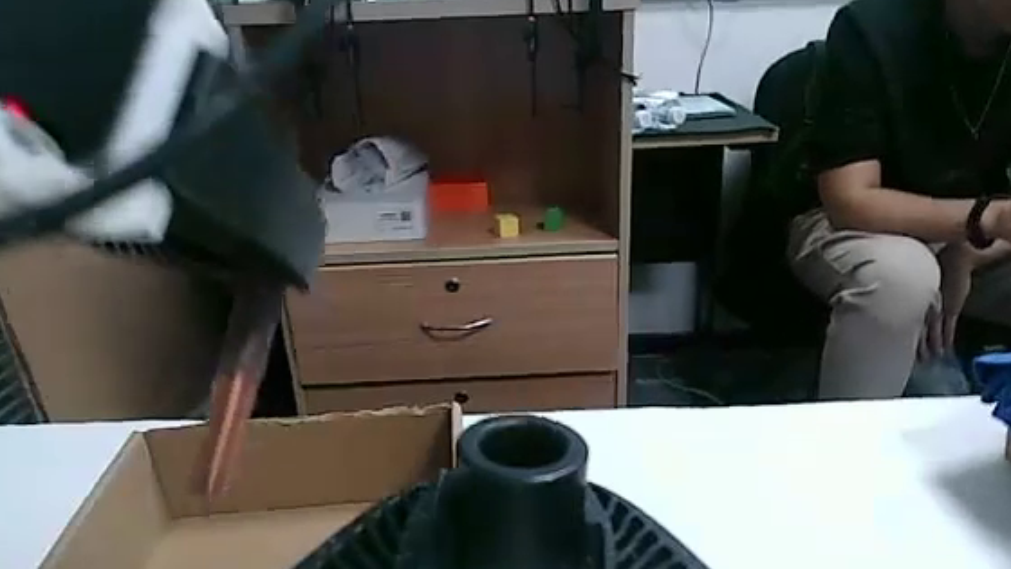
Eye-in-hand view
<question>Hey, how wide's the black sleeve @ (849,127)?</question>
<answer>10 cm</answer>
<question>Give an estimate of the overall length of the black sleeve @ (849,127).</question>
<answer>24 cm</answer>
